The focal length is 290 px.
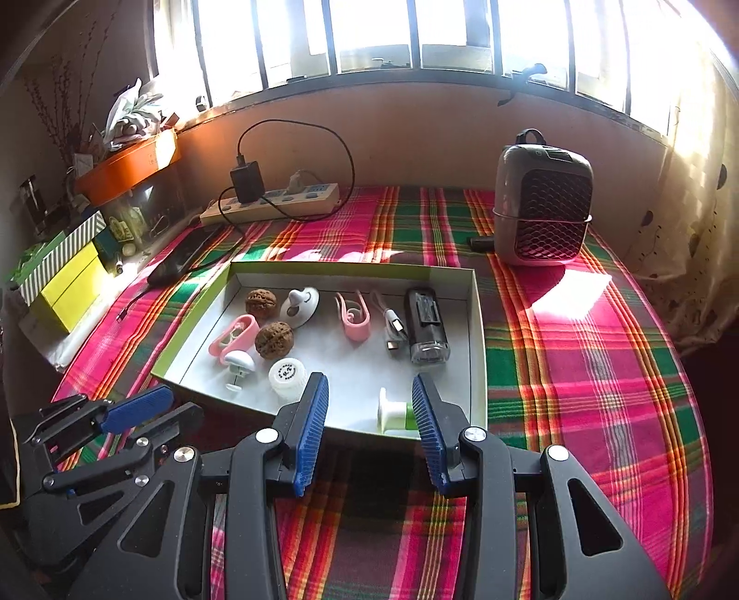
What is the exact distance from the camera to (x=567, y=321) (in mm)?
219

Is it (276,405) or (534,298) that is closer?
(276,405)

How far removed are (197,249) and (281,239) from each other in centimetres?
13.4

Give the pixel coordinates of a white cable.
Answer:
(393, 330)

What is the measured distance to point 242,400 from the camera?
0.633ft

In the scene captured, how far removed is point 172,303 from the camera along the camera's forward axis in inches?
11.57

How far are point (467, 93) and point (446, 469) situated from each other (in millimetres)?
497

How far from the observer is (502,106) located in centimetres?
33.7

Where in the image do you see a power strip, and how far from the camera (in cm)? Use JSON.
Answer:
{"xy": [277, 201], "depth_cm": 41.7}

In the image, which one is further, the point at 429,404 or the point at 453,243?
the point at 453,243

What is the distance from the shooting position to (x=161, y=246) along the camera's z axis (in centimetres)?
44.5

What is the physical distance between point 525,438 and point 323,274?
0.215 metres

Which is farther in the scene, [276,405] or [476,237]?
[476,237]

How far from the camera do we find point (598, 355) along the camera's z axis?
0.612 ft

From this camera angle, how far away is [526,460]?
67 mm

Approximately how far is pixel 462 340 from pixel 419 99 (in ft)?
1.303

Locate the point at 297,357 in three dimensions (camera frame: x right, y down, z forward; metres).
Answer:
(-0.056, 0.038, 0.220)

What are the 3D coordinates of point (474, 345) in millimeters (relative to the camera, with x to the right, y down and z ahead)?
(77, 26, 194)

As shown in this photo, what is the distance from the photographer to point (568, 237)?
9.45 inches

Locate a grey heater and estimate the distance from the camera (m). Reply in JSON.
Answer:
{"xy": [543, 203], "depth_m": 0.221}
